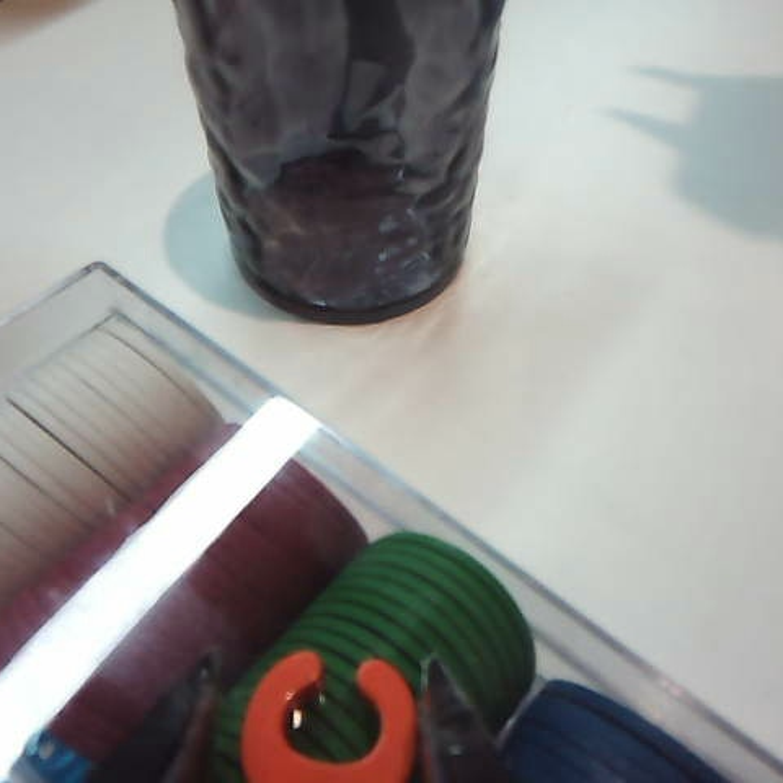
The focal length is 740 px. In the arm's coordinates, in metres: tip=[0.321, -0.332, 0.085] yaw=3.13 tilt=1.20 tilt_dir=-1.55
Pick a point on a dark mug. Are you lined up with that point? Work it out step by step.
Dark mug: at (340, 147)
Spot straight below the gripper: (330, 718)
Offset right in the image ≈ -0.004 m
Offset up in the image ≈ 0.115 m
Image right, in the arm's axes = (cos(yaw), sin(yaw)) = (cos(3.13), sin(3.13)) = (-1.000, 0.012)
Image up, in the arm's axes = (-sin(yaw), cos(yaw)) = (-0.012, -1.000)
Move = offset right × image right + offset up × image up = -0.004 × (-1.000, 0.012) + 0.115 × (-0.012, -1.000) = (0.003, -0.115) m
Target = tip + move = (0.321, -0.332) + (0.003, -0.115) = (0.324, -0.447) m
Length of the move = √(0.003² + (-0.115)²) = 0.115 m
Lined up (within 0.02 m)? 0.115 ≥ 0.02, so no
